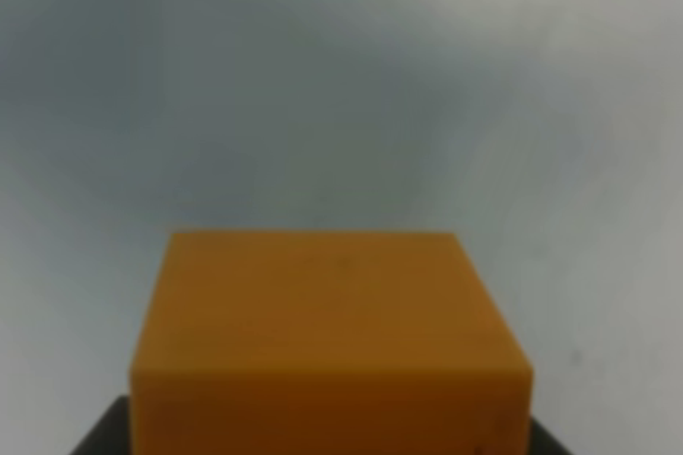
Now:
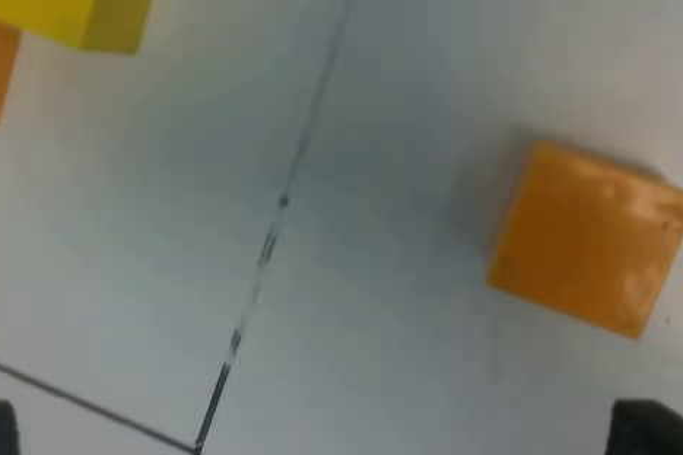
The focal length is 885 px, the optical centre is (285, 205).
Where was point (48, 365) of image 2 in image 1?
out of view
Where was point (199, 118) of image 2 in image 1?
out of view
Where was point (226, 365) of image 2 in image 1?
out of view
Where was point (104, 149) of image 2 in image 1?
out of view
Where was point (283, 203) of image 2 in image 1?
out of view
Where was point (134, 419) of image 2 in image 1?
out of view
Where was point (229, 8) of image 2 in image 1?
out of view
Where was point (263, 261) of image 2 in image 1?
out of view
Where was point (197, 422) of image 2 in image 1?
out of view
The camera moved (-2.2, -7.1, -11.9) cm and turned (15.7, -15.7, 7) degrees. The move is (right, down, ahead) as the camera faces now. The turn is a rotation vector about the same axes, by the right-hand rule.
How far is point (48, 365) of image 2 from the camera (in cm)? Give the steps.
Same point in image 1: out of view, so can't triangulate
Depth by eye ≈ 33.5 cm
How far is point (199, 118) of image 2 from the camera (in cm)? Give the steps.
Same point in image 1: out of view, so can't triangulate
Depth by eye ≈ 30.0 cm
